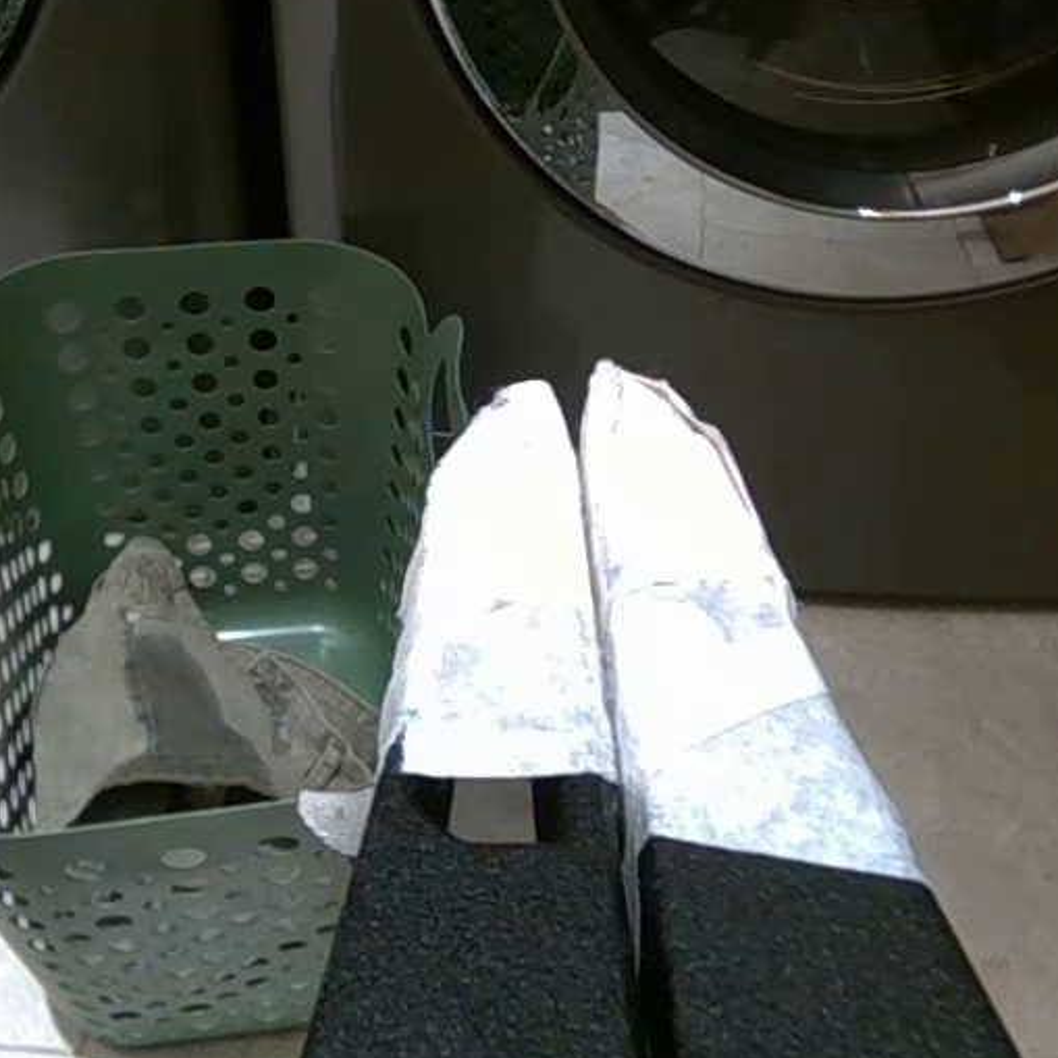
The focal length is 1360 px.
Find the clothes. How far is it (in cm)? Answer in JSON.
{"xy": [165, 699], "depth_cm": 79.5}
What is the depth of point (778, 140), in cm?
75.5
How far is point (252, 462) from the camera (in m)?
0.913
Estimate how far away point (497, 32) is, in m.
0.719
